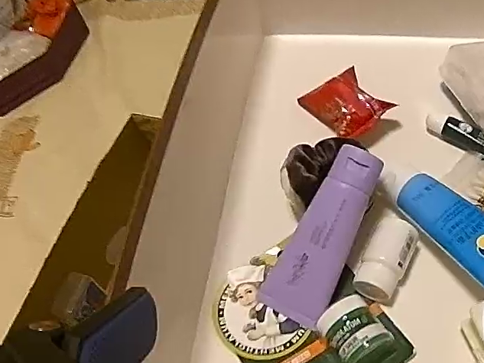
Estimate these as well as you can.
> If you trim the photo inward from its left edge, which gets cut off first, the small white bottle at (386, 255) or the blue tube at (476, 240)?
the small white bottle
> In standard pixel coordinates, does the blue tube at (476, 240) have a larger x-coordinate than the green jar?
yes
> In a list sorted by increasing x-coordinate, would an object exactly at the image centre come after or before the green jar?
before
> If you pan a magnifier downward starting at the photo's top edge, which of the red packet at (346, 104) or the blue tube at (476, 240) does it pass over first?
the red packet
